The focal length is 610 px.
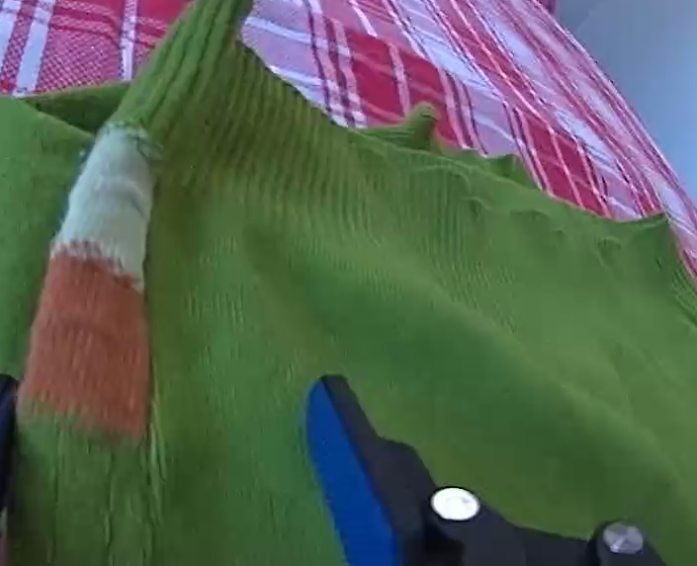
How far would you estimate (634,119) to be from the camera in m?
0.81

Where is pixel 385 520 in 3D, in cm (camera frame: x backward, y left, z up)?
(-8.4, -0.7, -3.4)

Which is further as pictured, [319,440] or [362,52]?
[362,52]

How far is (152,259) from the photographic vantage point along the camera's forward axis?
13.9 cm

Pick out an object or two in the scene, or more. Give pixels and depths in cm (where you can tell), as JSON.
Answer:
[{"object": "orange band", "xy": [89, 340]}, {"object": "small green knitted sweater", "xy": [381, 310], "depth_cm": 18.1}]

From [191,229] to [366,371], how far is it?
6.3 cm

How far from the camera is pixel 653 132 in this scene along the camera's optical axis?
173.1cm

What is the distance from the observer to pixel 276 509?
0.13 m

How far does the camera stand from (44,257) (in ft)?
0.43

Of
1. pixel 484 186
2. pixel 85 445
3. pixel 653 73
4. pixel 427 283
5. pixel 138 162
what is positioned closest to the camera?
pixel 85 445

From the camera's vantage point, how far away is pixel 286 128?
0.20 m

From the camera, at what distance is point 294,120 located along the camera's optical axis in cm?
20.8

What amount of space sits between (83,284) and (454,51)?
0.43m

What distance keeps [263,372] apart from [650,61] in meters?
2.06

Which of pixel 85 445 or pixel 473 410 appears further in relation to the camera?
pixel 473 410

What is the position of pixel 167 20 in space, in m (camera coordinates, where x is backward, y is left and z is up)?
(-0.252, 0.079, 0.122)

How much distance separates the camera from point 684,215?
617 mm

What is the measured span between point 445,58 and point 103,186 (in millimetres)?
365
